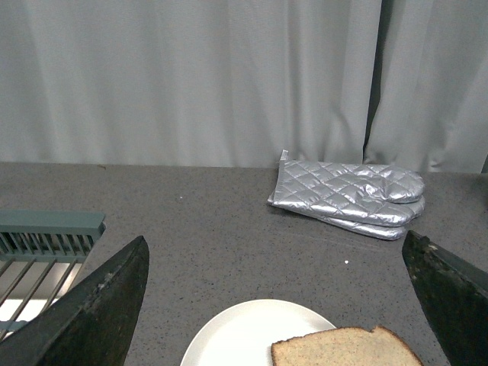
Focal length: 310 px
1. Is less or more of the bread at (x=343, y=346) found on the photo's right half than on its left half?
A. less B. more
B
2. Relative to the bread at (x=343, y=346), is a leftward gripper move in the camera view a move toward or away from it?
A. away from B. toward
A
